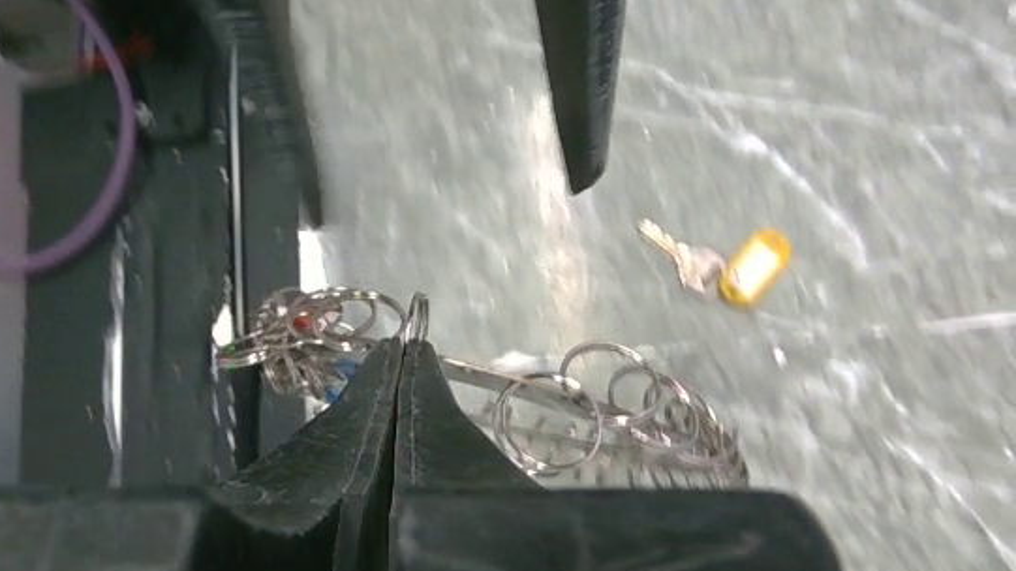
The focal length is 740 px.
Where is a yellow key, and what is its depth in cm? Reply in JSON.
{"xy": [750, 273], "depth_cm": 39.7}
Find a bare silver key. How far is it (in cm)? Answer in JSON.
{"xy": [697, 263], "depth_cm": 40.4}
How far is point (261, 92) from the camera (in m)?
0.125
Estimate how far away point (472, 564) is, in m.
0.032
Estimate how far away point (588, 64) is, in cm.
12.8
